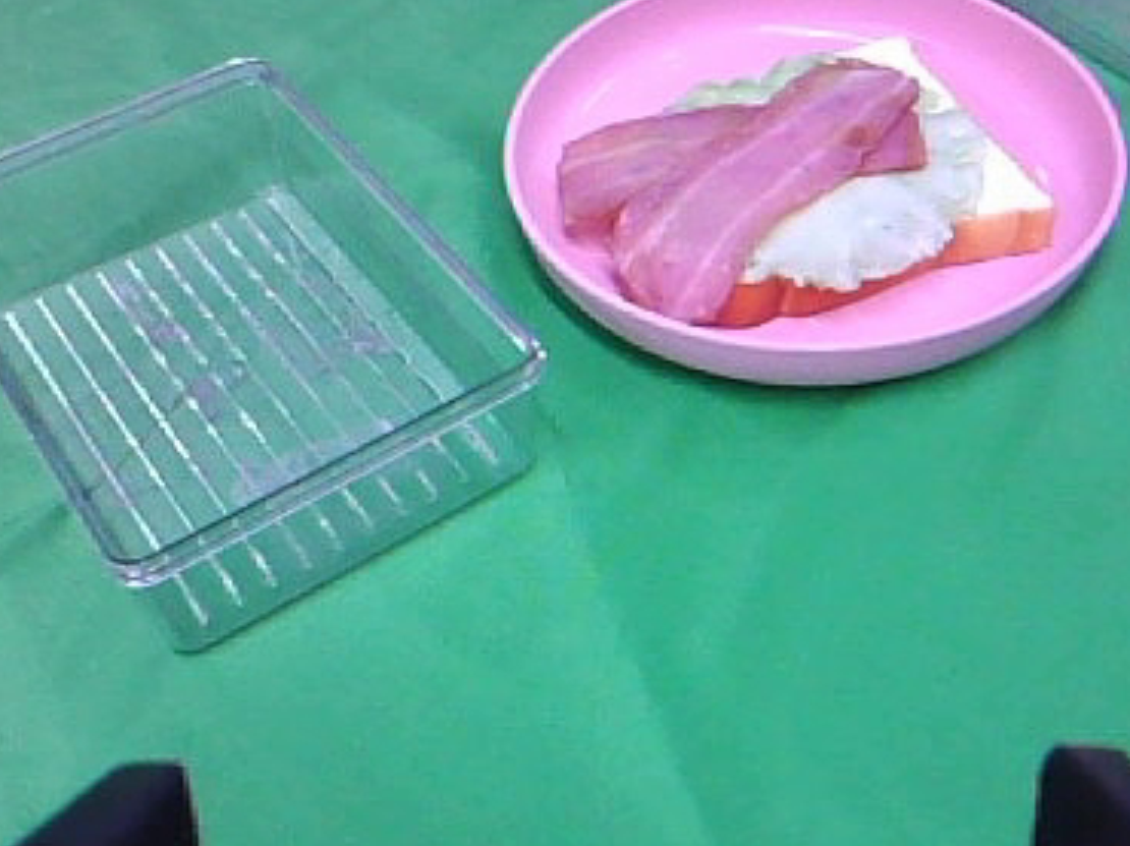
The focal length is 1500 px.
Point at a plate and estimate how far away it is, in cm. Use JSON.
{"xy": [630, 59], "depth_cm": 57.3}
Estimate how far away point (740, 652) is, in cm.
42.0
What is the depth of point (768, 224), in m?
0.49
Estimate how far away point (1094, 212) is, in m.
0.50
